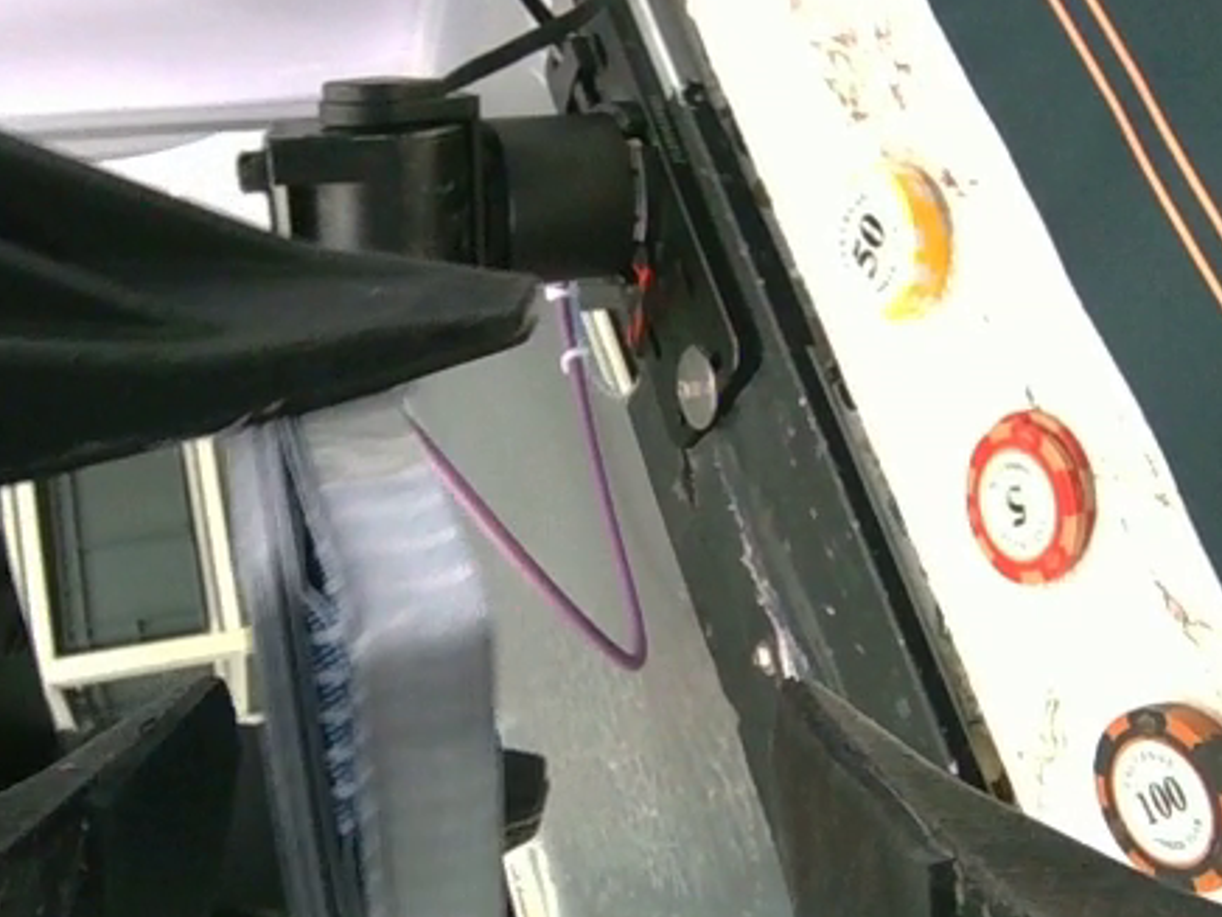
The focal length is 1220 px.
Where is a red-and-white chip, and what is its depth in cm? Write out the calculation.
Pixel: (1027, 489)
Endpoints: (1021, 413), (1040, 581)
Apparent size = √((1040 − 1021)² + (581 − 413)²) = 169 px
Actual size ≈ 4.0 cm
Depth = focal length × actual size ÷ apparent size = 1220 × 4.0 ÷ 169 = 28.9 cm
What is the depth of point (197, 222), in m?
0.142
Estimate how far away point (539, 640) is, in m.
0.716
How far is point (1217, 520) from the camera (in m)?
0.241
